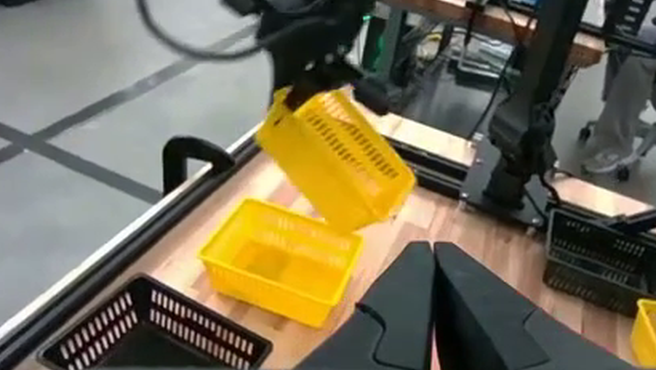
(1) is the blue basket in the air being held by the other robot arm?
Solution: it's held up, but it's yellow, not blue
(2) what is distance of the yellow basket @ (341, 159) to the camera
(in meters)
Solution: 0.502 m
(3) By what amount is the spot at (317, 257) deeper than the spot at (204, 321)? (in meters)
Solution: 0.122 m
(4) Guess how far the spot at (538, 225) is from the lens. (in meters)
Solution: 0.709 m
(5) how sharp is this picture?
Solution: a bit soft and blurry
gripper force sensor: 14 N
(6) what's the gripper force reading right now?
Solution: the gripper force sensor reads 14 N.
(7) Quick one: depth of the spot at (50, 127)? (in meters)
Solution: 2.255 m
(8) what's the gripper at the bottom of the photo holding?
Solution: it doesn't seem to be holding anything, its dark fingers are just closed together.
